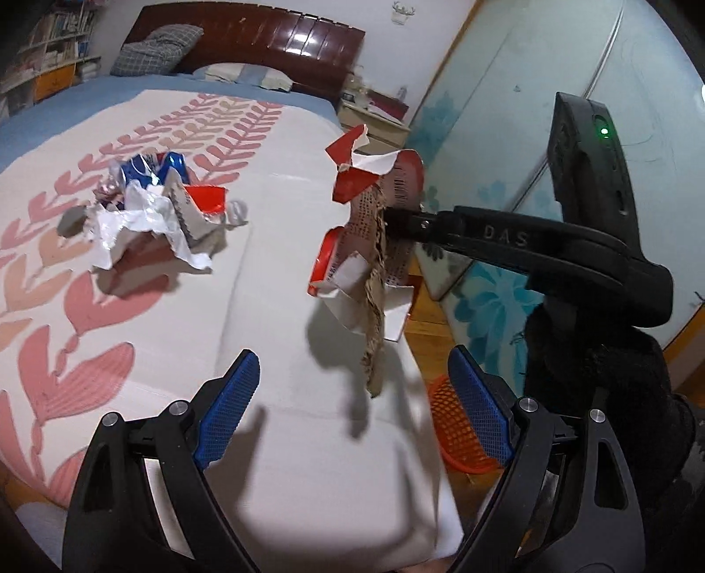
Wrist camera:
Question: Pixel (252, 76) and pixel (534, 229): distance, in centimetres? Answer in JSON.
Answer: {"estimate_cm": 173.0}

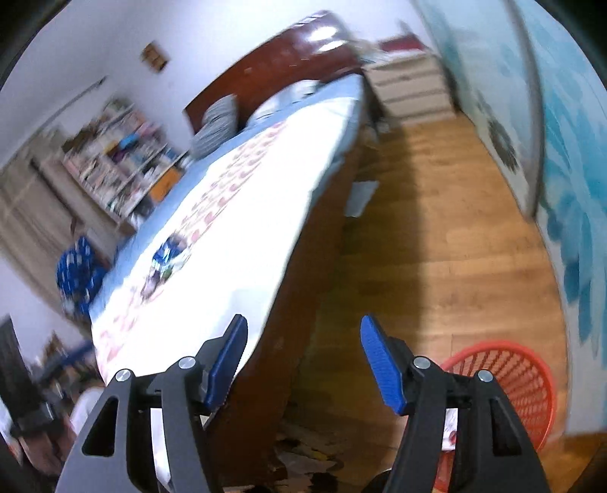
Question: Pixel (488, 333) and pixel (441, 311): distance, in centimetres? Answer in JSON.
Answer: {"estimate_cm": 16.5}

